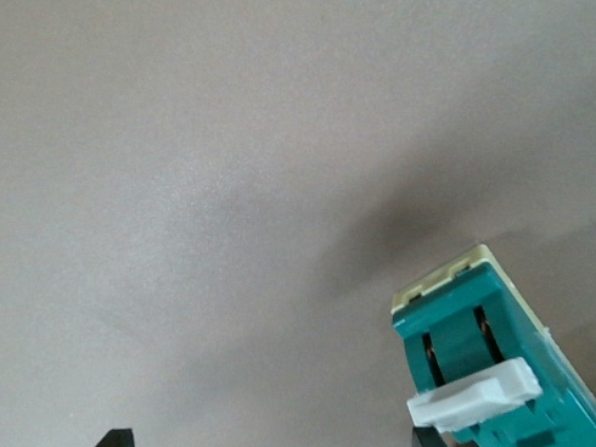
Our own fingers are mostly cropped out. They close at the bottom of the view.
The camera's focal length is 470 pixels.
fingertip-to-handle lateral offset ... 2.6 in right
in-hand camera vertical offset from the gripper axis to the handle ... 0.7 in up
